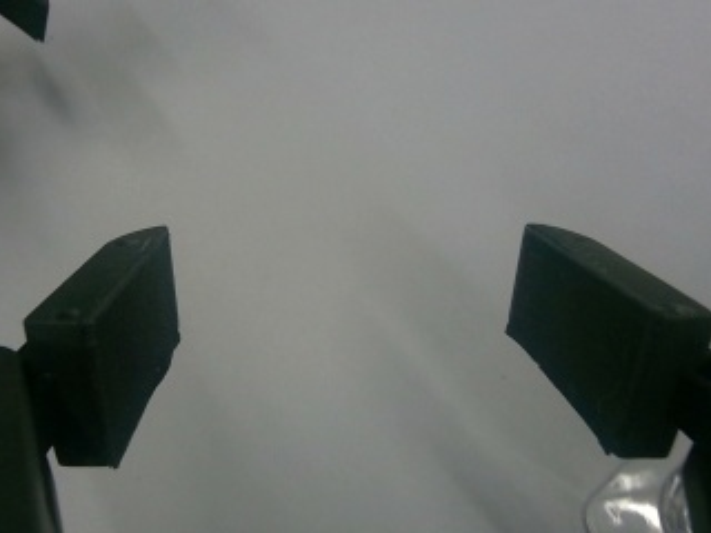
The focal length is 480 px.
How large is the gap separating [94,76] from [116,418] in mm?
308

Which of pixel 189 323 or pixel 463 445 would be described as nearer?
pixel 463 445

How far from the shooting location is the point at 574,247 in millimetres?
94

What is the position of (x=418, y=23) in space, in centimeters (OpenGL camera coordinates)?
(3.4, 13.4, -27.0)

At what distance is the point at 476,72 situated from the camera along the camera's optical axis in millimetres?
245

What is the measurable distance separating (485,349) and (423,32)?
17.9 cm

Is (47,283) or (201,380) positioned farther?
(47,283)

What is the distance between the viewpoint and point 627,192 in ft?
0.66

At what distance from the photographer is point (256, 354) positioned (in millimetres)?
195

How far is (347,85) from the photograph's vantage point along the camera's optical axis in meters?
0.26

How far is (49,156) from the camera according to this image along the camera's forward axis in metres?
0.28

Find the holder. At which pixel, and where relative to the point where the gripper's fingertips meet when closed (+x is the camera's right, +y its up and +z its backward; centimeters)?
(634,500), offset (8.4, -6.3, -3.9)

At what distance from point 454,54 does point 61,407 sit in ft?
0.81

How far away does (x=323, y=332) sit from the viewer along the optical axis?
7.67 inches

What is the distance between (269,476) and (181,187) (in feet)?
0.49

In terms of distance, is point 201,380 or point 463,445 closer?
point 463,445

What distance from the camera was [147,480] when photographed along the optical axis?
17.9 centimetres

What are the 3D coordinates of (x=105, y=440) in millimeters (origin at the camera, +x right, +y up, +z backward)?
(-38, -27, -71)
